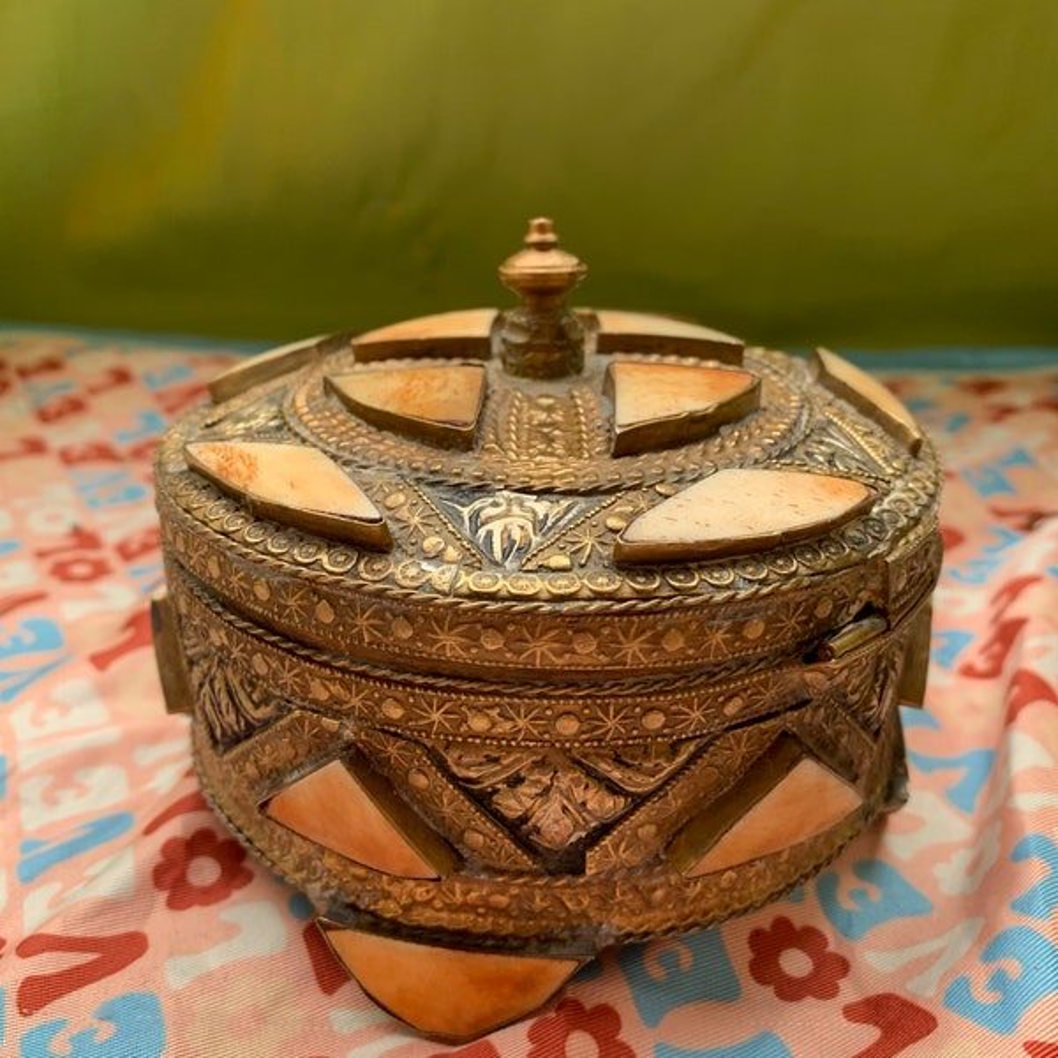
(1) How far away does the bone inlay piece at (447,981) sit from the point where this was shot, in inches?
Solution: 10.3 inches, roughly.
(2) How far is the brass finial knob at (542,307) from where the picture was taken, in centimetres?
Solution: 28.1 centimetres, roughly.
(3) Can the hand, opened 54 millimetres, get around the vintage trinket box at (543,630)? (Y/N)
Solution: N
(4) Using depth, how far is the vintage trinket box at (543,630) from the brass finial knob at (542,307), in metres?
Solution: About 0.070 metres, straight-line.
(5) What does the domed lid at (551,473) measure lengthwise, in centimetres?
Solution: I make the domed lid at (551,473) about 12.6 centimetres.
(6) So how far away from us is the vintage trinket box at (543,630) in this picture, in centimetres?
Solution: Estimated at 23.5 centimetres.
